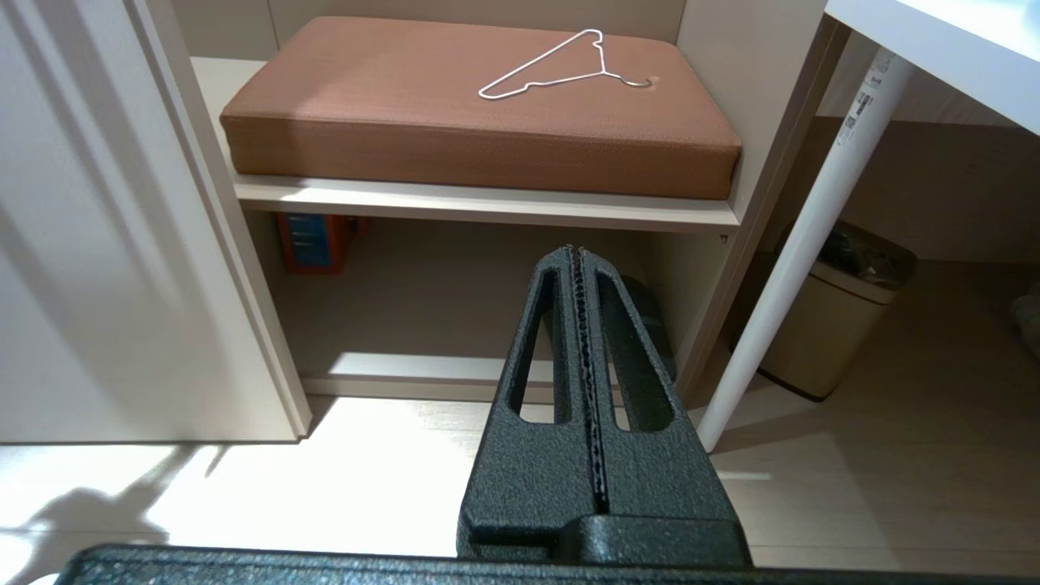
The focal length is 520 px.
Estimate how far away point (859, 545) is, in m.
0.811
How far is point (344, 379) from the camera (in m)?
0.946
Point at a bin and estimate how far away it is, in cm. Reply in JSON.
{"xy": [861, 273], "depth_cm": 83.3}
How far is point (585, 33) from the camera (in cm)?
97.0
